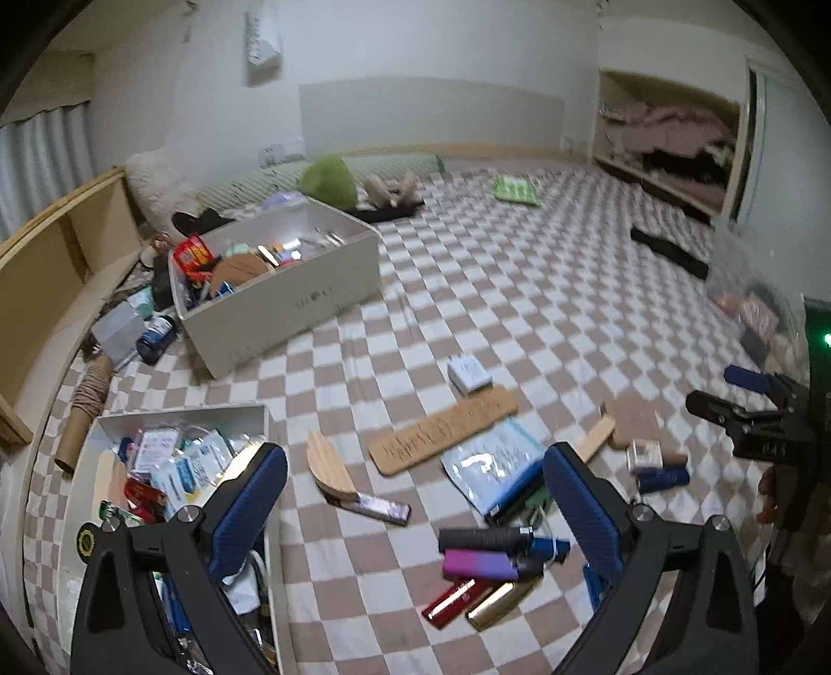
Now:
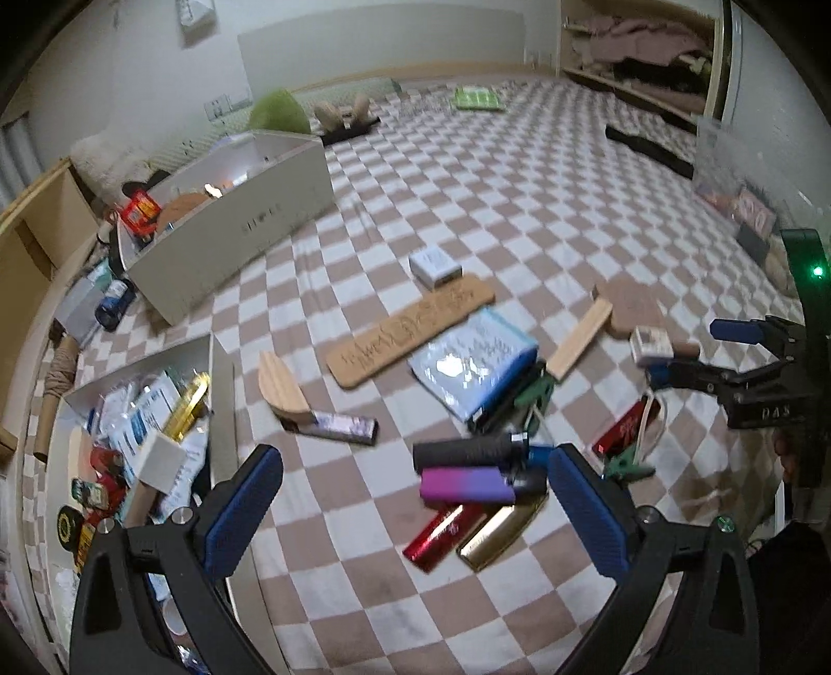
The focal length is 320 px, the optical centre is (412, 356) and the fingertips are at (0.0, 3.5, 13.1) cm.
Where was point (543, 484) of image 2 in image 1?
[540, 567]
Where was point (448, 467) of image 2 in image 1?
[466, 549]
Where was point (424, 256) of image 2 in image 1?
[461, 366]
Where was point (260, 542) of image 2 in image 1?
[296, 594]
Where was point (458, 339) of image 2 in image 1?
[484, 445]
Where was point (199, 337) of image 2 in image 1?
[252, 405]
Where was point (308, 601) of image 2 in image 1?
[335, 644]
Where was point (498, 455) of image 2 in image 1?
[508, 544]
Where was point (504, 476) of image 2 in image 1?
[510, 559]
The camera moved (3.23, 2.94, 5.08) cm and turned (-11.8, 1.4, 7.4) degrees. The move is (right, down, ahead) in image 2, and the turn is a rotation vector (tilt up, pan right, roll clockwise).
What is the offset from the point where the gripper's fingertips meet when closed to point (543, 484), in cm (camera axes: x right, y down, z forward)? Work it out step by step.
Same point in image 1: (540, 567)
Lens distortion: too large to triangulate
Estimated depth ≈ 18.1 cm
Right of the camera ≈ 8.4 cm
Down from the camera ≈ 8.2 cm
From the fingertips = (right, down, depth) − fingertips = (8.4, 8.2, 18.1) − (0.0, 3.5, 13.1) = (8.4, 4.7, 5.0) cm
Would the fingertips close on that exact spot? no
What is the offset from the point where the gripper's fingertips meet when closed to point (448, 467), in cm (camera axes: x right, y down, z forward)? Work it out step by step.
Same point in image 1: (466, 549)
Lens distortion: too large to triangulate
Estimated depth ≈ 20.5 cm
Right of the camera ≈ 2.4 cm
Down from the camera ≈ 7.5 cm
From the fingertips = (right, down, depth) − fingertips = (2.4, 7.5, 20.5) − (0.0, 3.5, 13.1) = (2.4, 4.0, 7.4) cm
Would the fingertips close on that exact spot? no
